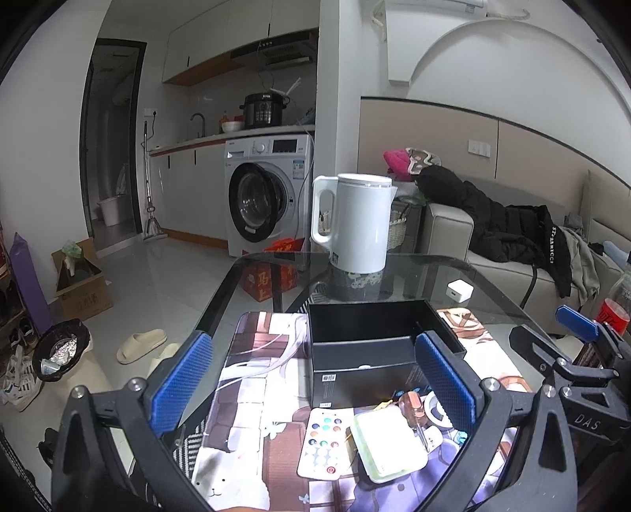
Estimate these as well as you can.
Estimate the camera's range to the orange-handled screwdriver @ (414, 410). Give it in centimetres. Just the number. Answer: 20.1
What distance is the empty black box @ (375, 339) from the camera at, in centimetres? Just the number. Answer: 34.0
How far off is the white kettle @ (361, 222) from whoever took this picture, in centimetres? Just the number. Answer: 52.4
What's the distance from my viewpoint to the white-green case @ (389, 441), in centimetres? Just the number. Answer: 16.4
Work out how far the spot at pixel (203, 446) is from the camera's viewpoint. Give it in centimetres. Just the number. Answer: 17.3
